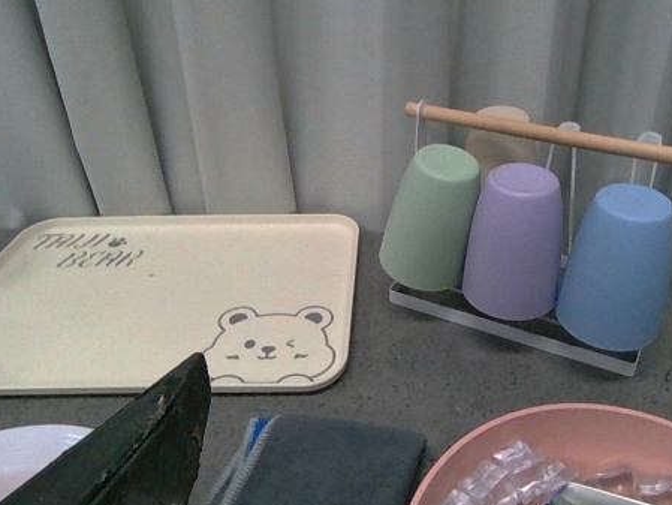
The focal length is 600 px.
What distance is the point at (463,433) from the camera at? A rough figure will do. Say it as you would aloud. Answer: Forty-four centimetres.
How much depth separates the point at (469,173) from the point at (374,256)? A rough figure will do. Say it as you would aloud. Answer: Twenty-one centimetres.
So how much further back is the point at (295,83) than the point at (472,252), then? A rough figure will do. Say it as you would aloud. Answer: Seventeen centimetres.
